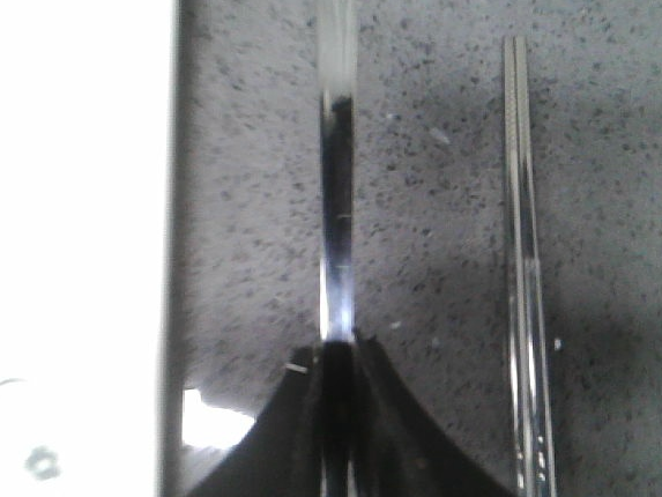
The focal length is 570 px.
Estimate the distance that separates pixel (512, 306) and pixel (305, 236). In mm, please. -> 72 mm
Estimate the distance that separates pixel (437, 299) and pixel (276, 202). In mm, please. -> 62 mm
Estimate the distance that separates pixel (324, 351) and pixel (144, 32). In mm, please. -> 139 mm
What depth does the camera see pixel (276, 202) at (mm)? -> 191 mm
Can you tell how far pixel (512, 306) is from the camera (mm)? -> 187 mm
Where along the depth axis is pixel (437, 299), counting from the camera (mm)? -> 188 mm
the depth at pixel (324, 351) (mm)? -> 108 mm
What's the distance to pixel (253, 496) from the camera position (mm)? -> 67 mm
